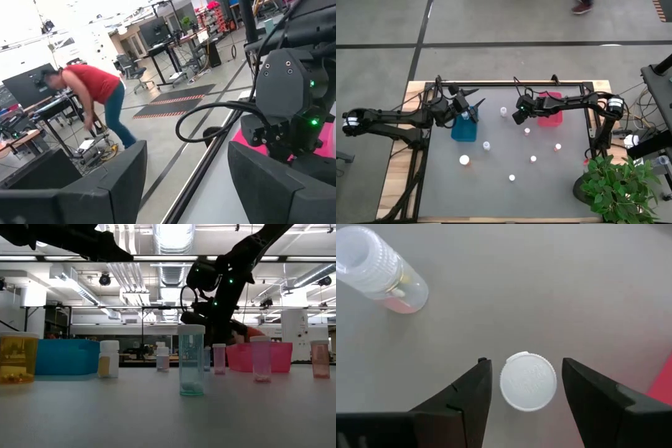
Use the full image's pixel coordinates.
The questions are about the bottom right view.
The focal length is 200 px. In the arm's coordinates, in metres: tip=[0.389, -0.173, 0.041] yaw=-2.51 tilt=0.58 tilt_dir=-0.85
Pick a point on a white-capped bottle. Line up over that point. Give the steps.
White-capped bottle: at (528, 381)
Spot straight below the gripper: (533, 371)
Error right in the image ≈ -0.002 m
Error up in the image ≈ -0.006 m
Image right, in the arm's axes = (cos(yaw), sin(yaw)) = (cos(-2.51), sin(-2.51)) = (-0.807, -0.590)
Image up, in the arm's axes = (-sin(yaw), cos(yaw)) = (0.590, -0.807)
Move = error right * image right + error up * image up = -0.002 * (-0.807, -0.590) + (-0.006) * (0.590, -0.807) = (-0.002, 0.006) m
Goal = tip + move = (0.389, -0.173) + (-0.002, 0.006) = (0.387, -0.167) m
Length of the move = sqrt((-0.002)^2 + 0.006^2) = 0.006 m
Lined up before the move (within 0.02 m)? 0.006 < 0.02, so yes
